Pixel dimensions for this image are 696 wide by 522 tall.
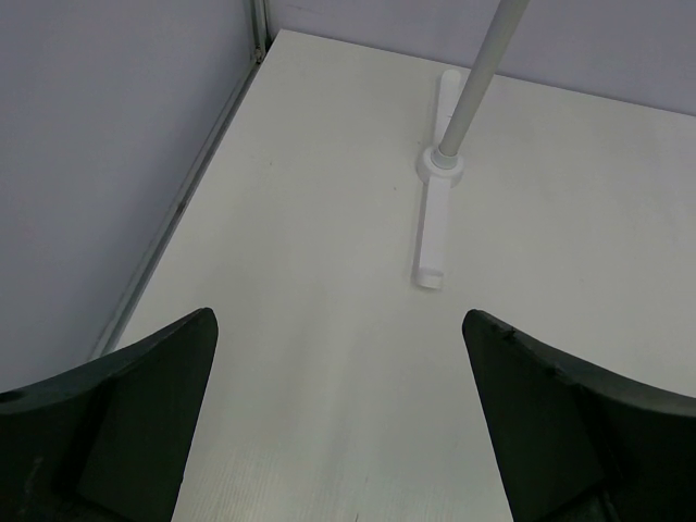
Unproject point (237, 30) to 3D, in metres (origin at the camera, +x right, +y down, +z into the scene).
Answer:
(-0.171, -0.356, 0.640)

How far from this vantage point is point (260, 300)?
18.78 inches

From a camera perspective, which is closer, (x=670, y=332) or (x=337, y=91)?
(x=670, y=332)

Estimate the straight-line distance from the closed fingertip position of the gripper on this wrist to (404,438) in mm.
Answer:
314

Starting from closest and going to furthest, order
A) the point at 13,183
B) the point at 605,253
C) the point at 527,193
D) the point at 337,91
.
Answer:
1. the point at 13,183
2. the point at 605,253
3. the point at 527,193
4. the point at 337,91

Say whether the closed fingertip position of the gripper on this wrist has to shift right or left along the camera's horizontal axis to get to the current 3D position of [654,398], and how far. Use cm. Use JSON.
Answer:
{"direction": "right", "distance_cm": 5.4}

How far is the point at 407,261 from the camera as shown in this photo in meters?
0.511

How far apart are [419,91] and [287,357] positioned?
451mm

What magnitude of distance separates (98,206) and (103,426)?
42.3 cm

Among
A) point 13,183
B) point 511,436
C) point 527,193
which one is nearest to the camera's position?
point 511,436

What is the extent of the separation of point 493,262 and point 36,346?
49.3 centimetres

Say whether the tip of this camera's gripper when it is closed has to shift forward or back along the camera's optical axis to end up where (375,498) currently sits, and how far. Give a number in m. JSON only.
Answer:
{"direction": "forward", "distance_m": 0.243}

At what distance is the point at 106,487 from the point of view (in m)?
0.080

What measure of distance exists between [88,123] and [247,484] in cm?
36.8

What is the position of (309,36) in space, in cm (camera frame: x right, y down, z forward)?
(-6.7, -37.9, 69.8)

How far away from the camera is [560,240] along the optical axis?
539 mm

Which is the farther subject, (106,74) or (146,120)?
(146,120)

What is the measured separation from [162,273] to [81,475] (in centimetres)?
44.7

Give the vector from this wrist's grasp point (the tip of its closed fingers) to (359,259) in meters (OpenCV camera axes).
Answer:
(0.014, -0.026, 0.359)

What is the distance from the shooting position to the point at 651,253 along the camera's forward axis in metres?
0.538

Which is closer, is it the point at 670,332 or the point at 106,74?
the point at 106,74

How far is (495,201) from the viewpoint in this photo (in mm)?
562

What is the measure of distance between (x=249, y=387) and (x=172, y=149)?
1.052 feet

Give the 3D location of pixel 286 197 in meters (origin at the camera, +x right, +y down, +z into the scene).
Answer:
(-0.081, -0.087, 0.545)

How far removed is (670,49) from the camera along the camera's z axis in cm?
59.3

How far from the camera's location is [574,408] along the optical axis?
3.14 inches

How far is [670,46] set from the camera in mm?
589
